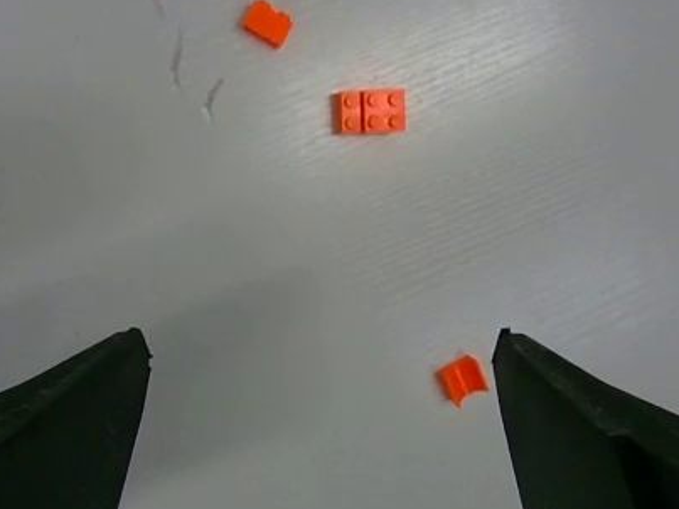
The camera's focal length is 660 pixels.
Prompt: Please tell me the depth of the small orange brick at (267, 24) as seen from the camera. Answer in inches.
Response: Estimated at 9.4 in.

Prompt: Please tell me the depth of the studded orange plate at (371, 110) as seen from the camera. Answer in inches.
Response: Estimated at 9.8 in.

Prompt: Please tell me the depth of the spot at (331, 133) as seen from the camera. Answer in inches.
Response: Estimated at 10.0 in.

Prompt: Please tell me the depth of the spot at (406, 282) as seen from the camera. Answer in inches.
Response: Estimated at 10.7 in.

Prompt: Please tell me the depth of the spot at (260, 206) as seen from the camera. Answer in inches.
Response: Estimated at 10.0 in.

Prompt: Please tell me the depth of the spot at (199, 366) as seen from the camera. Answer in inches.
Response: Estimated at 10.2 in.

